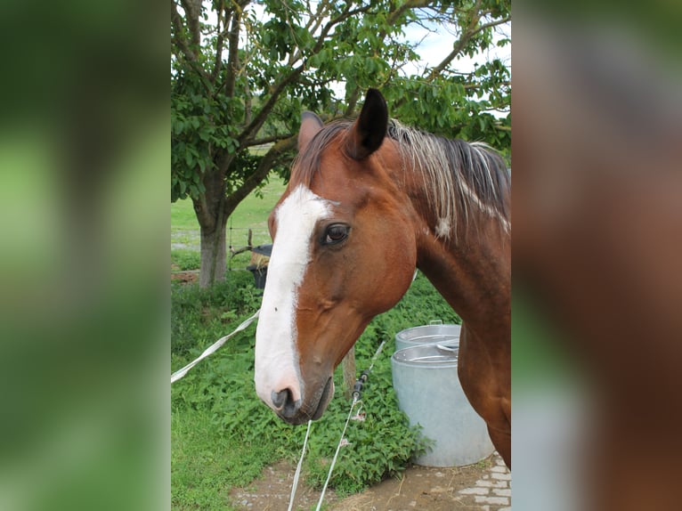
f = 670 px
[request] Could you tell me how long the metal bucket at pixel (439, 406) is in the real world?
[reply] 0.46 meters
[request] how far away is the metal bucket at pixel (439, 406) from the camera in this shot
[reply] 2.37 meters
